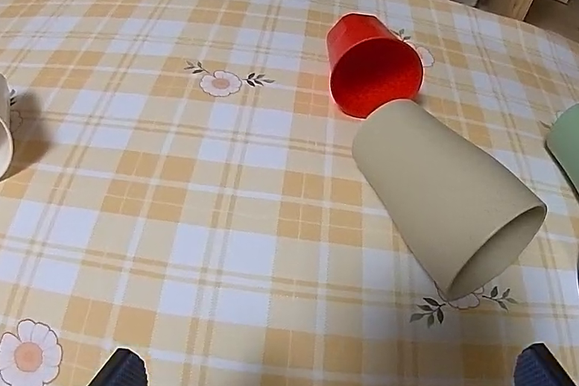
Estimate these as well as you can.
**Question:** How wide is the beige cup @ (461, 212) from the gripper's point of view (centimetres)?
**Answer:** About 6.3 cm.

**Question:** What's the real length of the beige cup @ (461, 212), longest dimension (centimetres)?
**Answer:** About 11.9 cm.

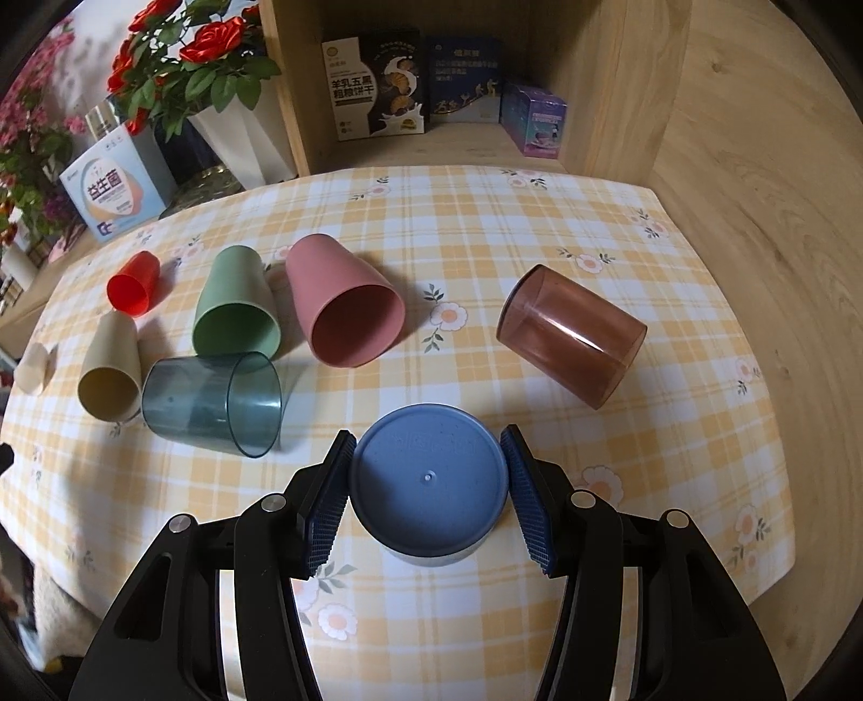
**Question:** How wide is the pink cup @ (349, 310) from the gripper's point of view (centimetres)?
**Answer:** About 6.2 cm.

